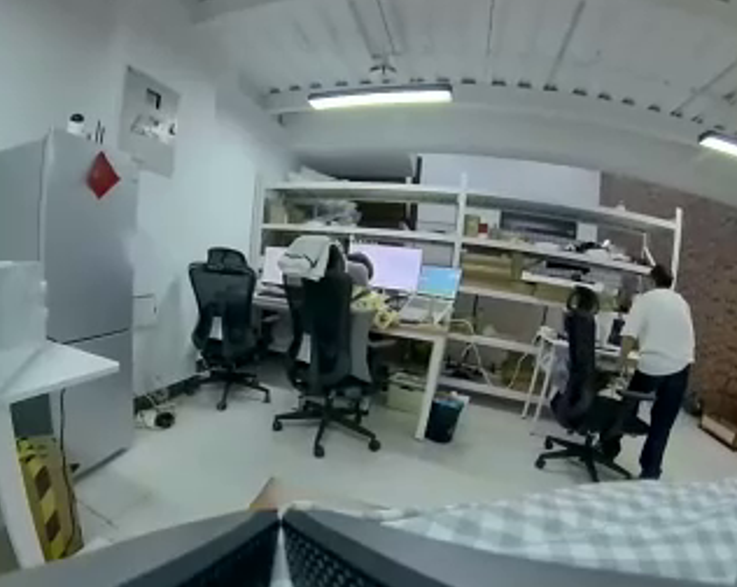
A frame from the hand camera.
From where the picture was taken, the spot at pixel x=190, y=427 is about 1.8 meters away.
The vector from the spot at pixel x=190, y=427 to the spot at pixel x=567, y=98 has a length of 3.9 meters.
For the spot at pixel x=173, y=406 versus the spot at pixel x=180, y=485, the deeper object is the spot at pixel x=173, y=406.
The vector from the spot at pixel x=157, y=425 to the spot at pixel x=173, y=406 has a length of 0.3 meters.
Seen from the camera, the spot at pixel x=567, y=98 lies at a depth of 2.9 meters.
Measured from the camera, the closer of the spot at pixel x=381, y=429 and the spot at pixel x=157, y=425 is the spot at pixel x=157, y=425.
